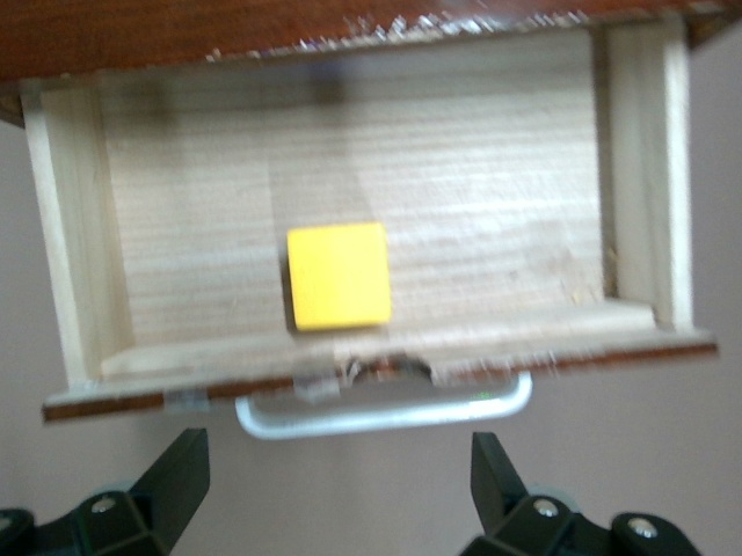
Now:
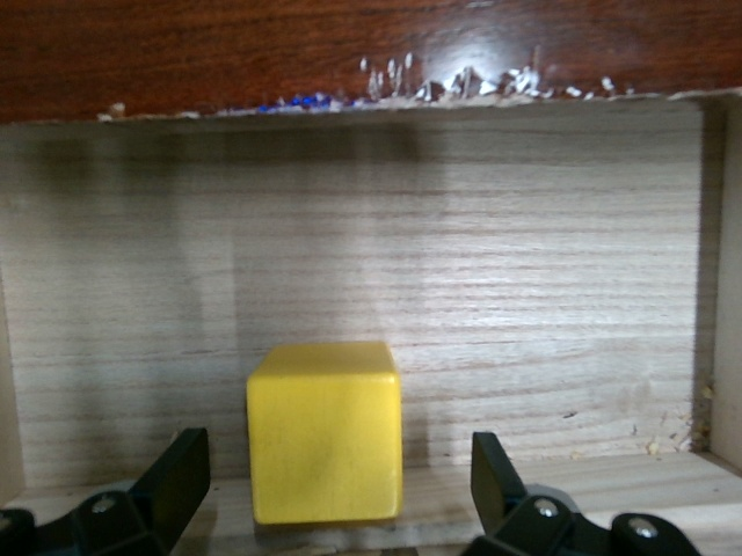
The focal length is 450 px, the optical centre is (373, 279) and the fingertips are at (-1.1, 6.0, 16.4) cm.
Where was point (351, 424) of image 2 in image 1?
[354, 259]
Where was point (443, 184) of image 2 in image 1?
[410, 114]
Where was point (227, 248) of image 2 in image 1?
[264, 168]
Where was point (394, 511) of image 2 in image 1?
[388, 318]
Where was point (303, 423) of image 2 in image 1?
[324, 257]
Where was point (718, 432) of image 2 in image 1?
[622, 280]
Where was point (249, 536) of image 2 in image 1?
[292, 348]
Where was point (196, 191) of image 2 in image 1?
[241, 129]
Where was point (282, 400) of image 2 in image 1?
[309, 245]
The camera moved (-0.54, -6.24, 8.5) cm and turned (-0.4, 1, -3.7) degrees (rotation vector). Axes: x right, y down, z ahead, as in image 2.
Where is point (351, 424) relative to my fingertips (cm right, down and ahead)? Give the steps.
Same point in image 1: (354, 259)
Lens distortion: small
Without the rotation = (354, 259) rotated by (0.4, -1, 3.7) degrees = (348, 254)
Parallax in y = 254 − 424 = -170 px
Pixels from centre = 254 − 279 = -25 px
Depth = (focal length × move down − pixels from centre × move ahead) / parallax = (450 × (-6.24) − (-25) × 8.5) / (-170) = (-2808 − (-212.5)) / (-170) = -2595.5 / (-170) = 15.3 cm
Right of the camera = (x − centre x) × depth / focal length = (351 − 373) × 15.3 / 450 = -0.7 cm
Down from the camera = (y − centre y) × depth / focal length = (424 − 279) × 15.3 / 450 = 4.9 cm
Offset = (right, down, depth) − fingertips = (-0.7, 4.9, 15.3) − (-1.1, 6.0, 16.4) = (0.4, -1.1, -1.1) cm
Between the fingers? maybe
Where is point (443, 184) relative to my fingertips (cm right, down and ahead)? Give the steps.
Same point in image 1: (410, 114)
Lens distortion: small
Without the rotation = (410, 114) rotated by (0.4, -1, 3.7) degrees = (413, 113)
Parallax in y = 113 − 184 = -71 px
Pixels from centre = 113 − 279 = -166 px
Depth = (focal length × move down − pixels from centre × move ahead) / parallax = (450 × (-6.24) − (-166) × 8.5) / (-71) = (-2808 − (-1411)) / (-71) = -1397 / (-71) = 19.7 cm
Right of the camera = (x − centre x) × depth / focal length = (443 − 373) × 19.7 / 450 = 3.1 cm
Down from the camera = (y − centre y) × depth / focal length = (184 − 279) × 19.7 / 450 = -4.2 cm
Offset = (right, down, depth) − fingertips = (3.1, -4.2, 19.7) − (-1.1, 6.0, 16.4) = (4.2, -10.2, 3.3) cm
Between the fingers? no
